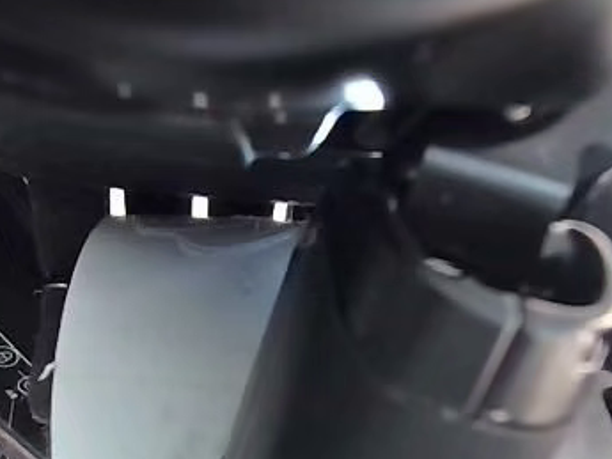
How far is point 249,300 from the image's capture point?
0.295 ft

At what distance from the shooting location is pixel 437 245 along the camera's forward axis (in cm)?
5.7

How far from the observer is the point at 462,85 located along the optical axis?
57mm

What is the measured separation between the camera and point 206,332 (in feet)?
0.289

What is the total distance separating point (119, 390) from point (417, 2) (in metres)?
0.070

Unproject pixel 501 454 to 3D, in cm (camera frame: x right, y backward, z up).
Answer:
(2.1, -5.6, -2.4)

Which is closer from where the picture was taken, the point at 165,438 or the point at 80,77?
the point at 80,77

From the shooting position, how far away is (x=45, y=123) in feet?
0.202

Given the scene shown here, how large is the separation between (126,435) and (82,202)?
4.4 centimetres

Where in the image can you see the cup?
(160, 387)

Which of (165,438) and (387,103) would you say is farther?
(165,438)

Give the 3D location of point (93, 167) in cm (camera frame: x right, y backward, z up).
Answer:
(-3.0, -7.5, 0.9)

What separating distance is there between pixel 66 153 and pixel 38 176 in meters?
0.013

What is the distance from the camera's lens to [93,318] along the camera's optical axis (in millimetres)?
88

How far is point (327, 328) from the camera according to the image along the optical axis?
62 mm

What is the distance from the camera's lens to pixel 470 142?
0.056m
